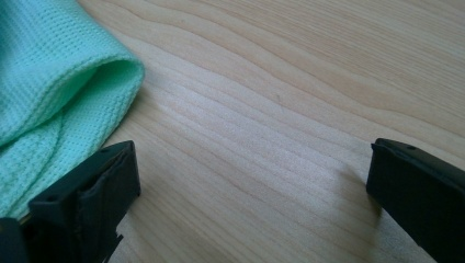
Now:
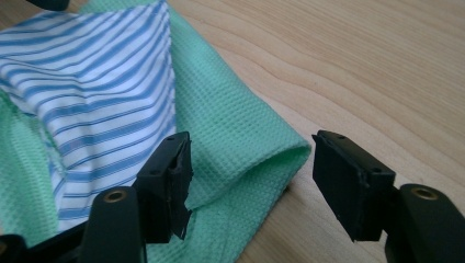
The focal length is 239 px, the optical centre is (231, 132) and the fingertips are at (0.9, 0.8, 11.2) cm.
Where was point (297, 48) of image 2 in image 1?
out of view
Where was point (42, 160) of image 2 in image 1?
out of view
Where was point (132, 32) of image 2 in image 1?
out of view
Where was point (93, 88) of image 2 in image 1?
out of view
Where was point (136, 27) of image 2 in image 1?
out of view
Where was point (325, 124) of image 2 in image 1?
[185, 55]
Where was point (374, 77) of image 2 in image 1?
[244, 11]
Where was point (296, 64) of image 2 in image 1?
[166, 5]
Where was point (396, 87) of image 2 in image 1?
[265, 17]
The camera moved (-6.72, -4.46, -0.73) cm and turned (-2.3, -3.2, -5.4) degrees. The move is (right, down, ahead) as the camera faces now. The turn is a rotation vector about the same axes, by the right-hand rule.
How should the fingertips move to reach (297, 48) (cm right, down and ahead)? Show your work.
Match in image 1: out of view, so can't triangulate
Depth ~ 16.0 cm
Right of the camera = (x - centre x) * depth / focal length = (297 - 231) * 16.0 / 239 = 4.4 cm
Down from the camera = (y - centre y) * depth / focal length = (48 - 132) * 16.0 / 239 = -5.6 cm
Offset = (right, down, depth) - fingertips = (4.4, -5.6, 16.0) - (0.9, 0.8, 11.2) = (3.5, -6.4, 4.8) cm
Between the fingers? no
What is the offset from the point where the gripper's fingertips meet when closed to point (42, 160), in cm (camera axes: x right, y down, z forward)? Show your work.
Match in image 1: out of view, so can't triangulate
Depth ~ 12.2 cm
Right of the camera ~ -9.8 cm
Down from the camera ~ 1.5 cm
Offset = (right, down, depth) - fingertips = (-9.8, 1.5, 12.2) - (0.9, 0.8, 11.2) = (-10.7, 0.7, 1.0) cm
Between the fingers? no
